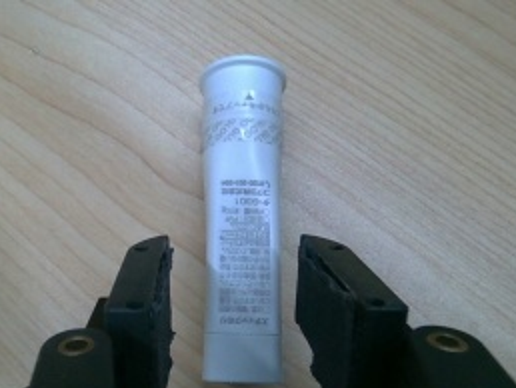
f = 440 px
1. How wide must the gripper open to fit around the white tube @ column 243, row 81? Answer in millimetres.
19 mm
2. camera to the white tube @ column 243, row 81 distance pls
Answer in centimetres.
12.0 cm
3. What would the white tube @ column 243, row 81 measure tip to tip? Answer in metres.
0.087 m
